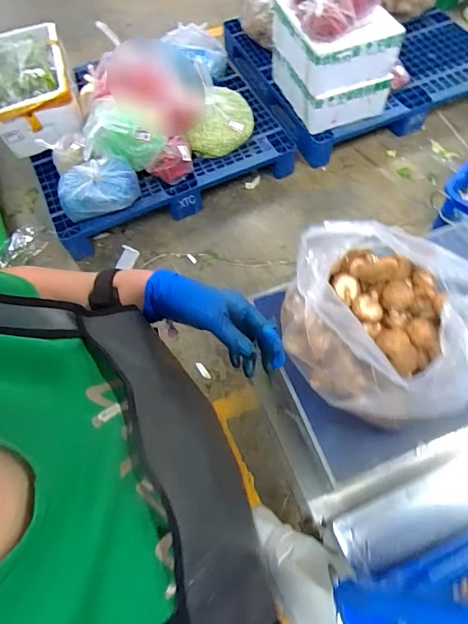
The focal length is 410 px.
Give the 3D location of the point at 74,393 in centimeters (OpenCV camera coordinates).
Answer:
(-11.3, 5.8, 28.9)

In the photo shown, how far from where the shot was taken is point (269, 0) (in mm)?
1974

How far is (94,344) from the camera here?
31.3 cm

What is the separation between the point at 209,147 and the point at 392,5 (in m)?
1.278

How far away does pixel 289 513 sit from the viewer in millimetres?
1330

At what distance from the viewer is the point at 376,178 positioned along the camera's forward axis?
2.035 m

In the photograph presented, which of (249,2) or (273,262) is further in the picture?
(249,2)

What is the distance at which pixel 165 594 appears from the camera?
0.250 m

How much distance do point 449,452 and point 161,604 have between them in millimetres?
845

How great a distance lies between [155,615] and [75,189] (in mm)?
1594

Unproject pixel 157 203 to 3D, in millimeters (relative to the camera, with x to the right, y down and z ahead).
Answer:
(-339, -481, 1798)

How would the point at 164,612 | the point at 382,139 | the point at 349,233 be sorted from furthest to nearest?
1. the point at 382,139
2. the point at 349,233
3. the point at 164,612

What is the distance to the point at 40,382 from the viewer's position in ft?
0.890

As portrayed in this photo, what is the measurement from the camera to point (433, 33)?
211.9cm

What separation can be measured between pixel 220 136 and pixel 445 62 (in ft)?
4.221

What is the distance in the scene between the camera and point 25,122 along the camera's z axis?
1787 millimetres

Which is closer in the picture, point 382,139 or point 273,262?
point 273,262

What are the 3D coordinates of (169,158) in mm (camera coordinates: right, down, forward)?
(-267, -638, 1693)

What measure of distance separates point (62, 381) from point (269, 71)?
229.2 cm

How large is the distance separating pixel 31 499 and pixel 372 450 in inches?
28.41

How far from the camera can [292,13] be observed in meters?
1.650

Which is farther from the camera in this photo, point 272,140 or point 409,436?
point 272,140

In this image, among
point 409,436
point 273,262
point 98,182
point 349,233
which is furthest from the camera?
point 273,262
